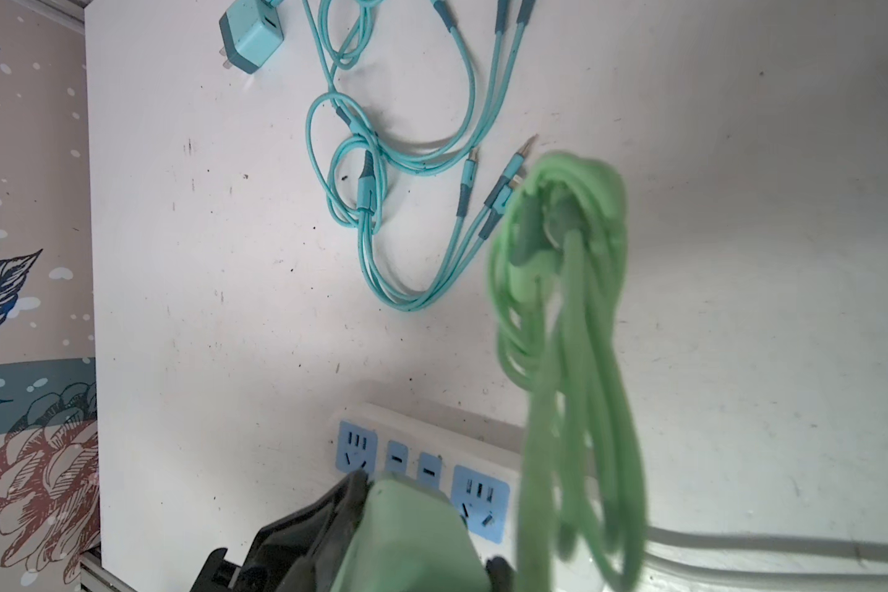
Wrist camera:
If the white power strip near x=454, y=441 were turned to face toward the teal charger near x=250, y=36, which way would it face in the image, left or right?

left

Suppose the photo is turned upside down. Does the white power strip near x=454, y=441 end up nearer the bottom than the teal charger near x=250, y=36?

no

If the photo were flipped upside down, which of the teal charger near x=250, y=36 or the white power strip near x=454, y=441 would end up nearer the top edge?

the white power strip

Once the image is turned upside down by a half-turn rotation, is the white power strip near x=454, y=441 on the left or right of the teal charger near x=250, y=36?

left

